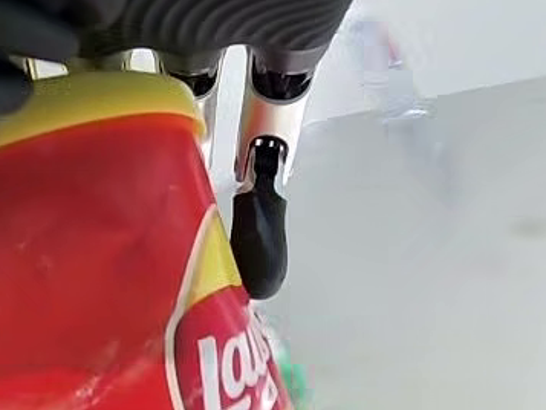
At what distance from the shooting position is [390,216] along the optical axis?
1.673 feet

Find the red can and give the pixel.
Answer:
(118, 361)

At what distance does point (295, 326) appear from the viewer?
410mm

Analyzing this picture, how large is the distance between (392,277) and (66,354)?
0.365 metres

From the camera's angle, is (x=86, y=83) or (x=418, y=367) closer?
(x=86, y=83)

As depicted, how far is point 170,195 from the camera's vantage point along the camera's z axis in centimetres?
8.3

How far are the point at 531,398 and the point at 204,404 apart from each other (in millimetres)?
241

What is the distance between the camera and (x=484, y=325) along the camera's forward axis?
329 mm

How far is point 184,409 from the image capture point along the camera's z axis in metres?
0.080

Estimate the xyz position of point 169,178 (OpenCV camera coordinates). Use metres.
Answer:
(-0.018, -0.005, 0.084)

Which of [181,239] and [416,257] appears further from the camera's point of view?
[416,257]

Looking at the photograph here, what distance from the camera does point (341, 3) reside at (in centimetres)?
8.7

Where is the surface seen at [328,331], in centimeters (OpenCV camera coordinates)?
(4.0, 9.7, 38.6)

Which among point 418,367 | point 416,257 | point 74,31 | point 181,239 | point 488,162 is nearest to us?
point 74,31

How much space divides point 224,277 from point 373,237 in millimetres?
414

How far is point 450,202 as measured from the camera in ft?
1.591

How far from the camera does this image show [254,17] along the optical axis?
8.3 cm

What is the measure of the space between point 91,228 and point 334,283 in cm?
38.1
